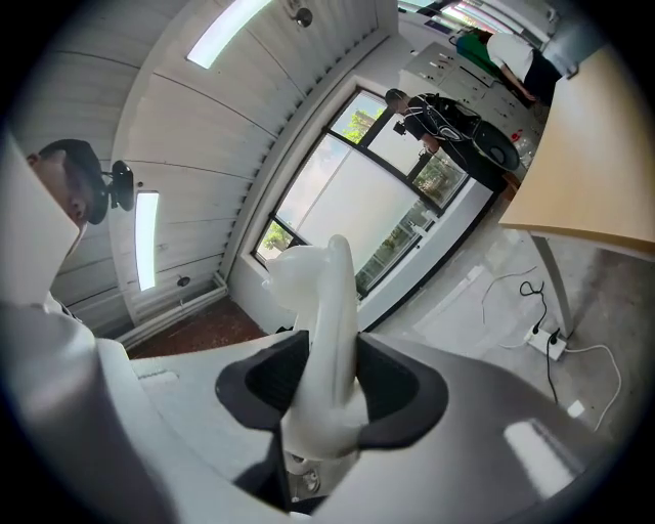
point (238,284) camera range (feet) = 9.1
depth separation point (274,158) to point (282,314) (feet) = 2.4
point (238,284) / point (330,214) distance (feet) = 7.3
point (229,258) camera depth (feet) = 8.4
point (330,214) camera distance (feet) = 7.6
